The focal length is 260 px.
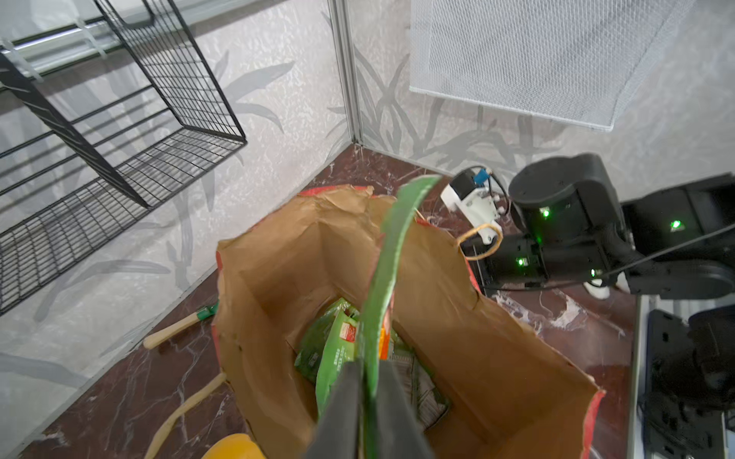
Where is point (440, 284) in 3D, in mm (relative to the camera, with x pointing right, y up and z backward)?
(79, -56, -274)

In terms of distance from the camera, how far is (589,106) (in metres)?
0.42

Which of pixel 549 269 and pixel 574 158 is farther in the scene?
pixel 549 269

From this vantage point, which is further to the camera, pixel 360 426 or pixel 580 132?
pixel 580 132

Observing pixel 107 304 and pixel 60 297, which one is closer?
pixel 60 297

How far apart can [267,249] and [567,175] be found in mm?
306

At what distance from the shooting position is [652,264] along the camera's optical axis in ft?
0.69

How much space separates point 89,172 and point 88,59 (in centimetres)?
15.0

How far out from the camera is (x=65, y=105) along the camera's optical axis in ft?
1.08

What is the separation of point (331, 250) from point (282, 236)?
0.09 meters

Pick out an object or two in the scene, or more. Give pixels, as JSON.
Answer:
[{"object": "green packet", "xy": [389, 259]}]

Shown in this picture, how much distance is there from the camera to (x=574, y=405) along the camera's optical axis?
0.17m

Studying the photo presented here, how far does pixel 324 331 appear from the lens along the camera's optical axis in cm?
42.4

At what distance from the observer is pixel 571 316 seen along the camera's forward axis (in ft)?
1.40

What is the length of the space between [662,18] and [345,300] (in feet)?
1.94

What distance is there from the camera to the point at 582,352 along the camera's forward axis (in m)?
0.39

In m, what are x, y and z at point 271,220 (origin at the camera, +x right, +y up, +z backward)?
(-0.106, 0.008, -0.289)

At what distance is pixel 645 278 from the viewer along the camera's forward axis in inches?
8.55
